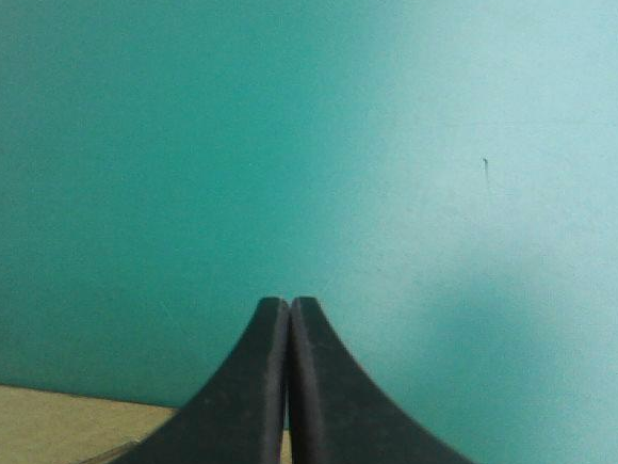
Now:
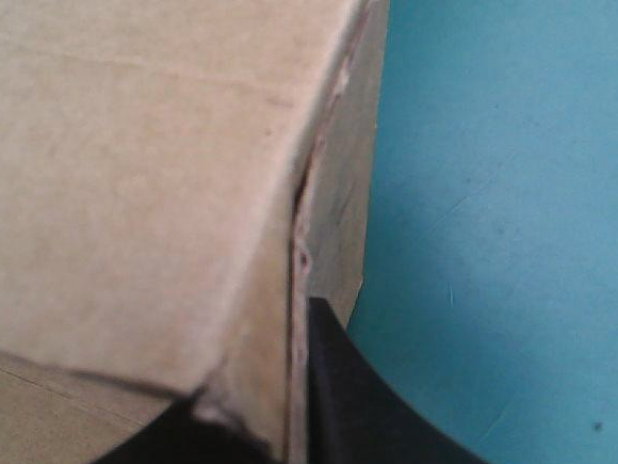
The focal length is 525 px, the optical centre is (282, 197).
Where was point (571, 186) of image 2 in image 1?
[384, 304]
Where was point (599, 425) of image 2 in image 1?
out of view
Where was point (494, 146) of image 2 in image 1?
[321, 275]
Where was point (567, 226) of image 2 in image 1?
[386, 341]
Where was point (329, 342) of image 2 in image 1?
on the gripper
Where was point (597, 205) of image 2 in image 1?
[406, 319]
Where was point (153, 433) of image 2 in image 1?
on the gripper
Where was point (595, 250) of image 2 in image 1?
[409, 360]
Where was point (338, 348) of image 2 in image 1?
on the gripper
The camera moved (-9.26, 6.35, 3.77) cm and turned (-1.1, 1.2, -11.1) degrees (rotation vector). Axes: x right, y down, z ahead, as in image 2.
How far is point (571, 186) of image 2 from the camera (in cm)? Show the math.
Match in image 1: (384, 304)
Lens distortion: small
Corrected for the turn = (384, 304) rotated by (1.1, -1.2, 11.1) degrees = (351, 310)
Disparity in x = 351 - 571 = -220 px
Pixels from centre = 351 - 282 = 69 px
Depth = (focal length · move right - pixels from centre · move ahead) / disparity = (525 · (-9.26) - 69 · 3.77) / (-220) = (-4861.5 - 260.13) / (-220) = -5121.63 / (-220) = 23.3 cm
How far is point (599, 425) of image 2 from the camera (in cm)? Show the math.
Match in image 1: out of view, so can't triangulate
Depth ≈ 21.7 cm
